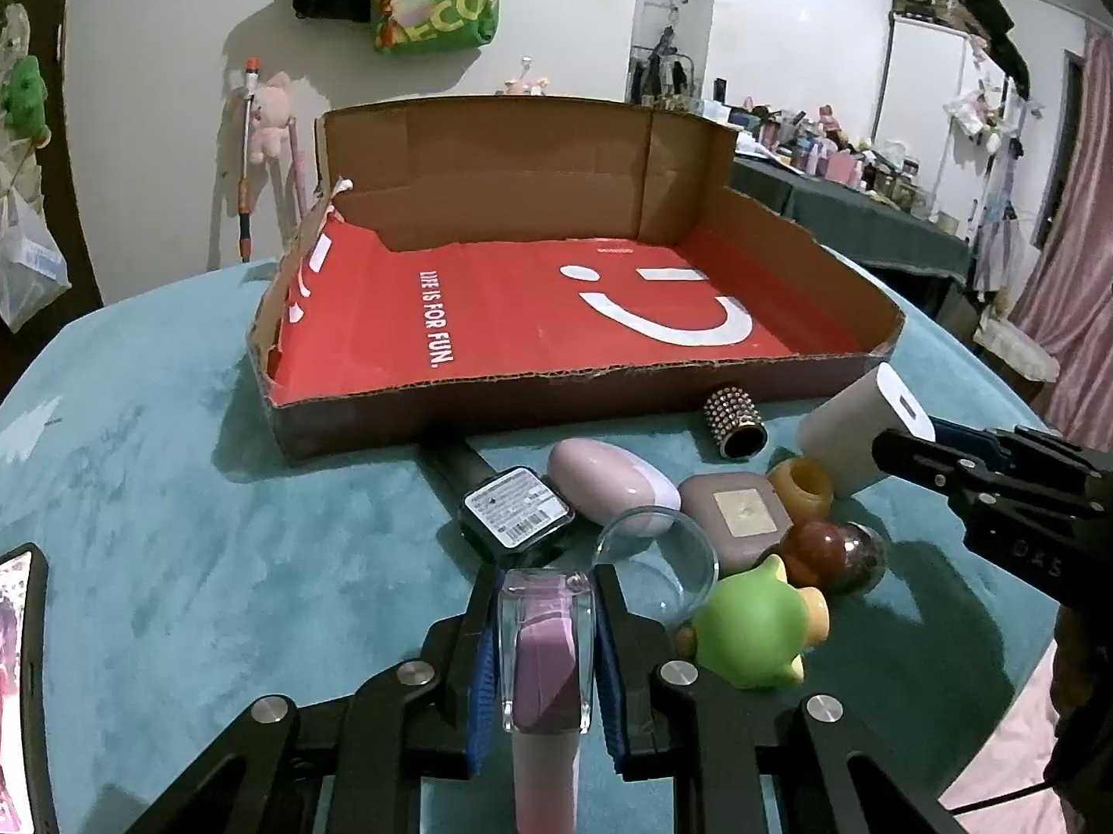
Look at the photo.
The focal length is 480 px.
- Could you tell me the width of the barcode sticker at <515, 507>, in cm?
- 2.8 centimetres.
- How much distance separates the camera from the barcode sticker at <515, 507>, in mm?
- 173 millimetres.
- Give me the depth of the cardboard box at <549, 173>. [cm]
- 37.2 centimetres.
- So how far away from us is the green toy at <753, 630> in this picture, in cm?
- 13.1 centimetres.
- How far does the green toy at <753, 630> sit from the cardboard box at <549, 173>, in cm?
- 39.2 centimetres.
